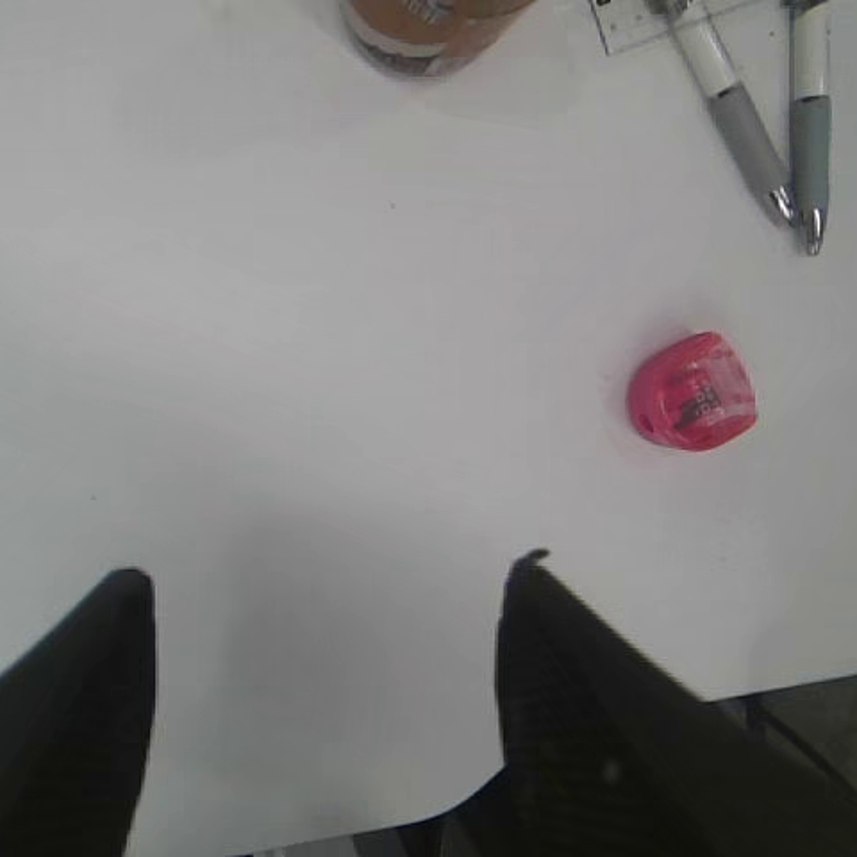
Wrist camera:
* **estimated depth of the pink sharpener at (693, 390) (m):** 0.310
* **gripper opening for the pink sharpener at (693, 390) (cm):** 4.2
